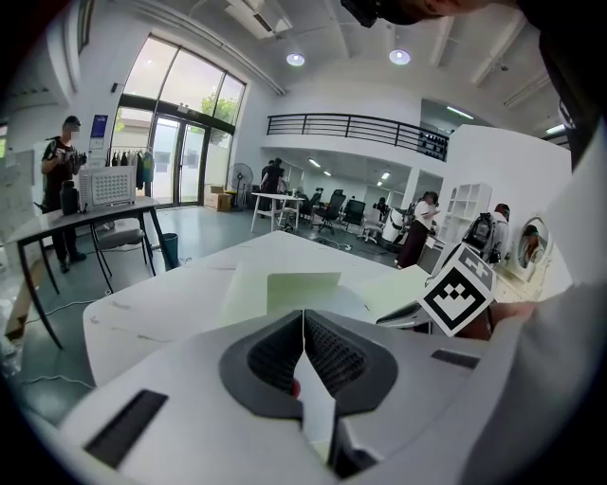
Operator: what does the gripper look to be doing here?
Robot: Probably handling pale green paper or card
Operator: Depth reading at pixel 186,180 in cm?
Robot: 361 cm
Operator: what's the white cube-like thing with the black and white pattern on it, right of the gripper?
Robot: It's a fiducial marker, the kind used for visual tracking.
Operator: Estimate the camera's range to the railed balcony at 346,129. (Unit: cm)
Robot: 402 cm
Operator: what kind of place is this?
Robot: It's a big, bright indoor workspace with high ceilings, tables and office chairs.
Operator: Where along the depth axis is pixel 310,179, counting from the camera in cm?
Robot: 782 cm
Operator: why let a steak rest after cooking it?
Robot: Resting helps it hold onto its juices, so less runs out when you cut it.
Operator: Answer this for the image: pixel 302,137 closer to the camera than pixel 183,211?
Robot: no
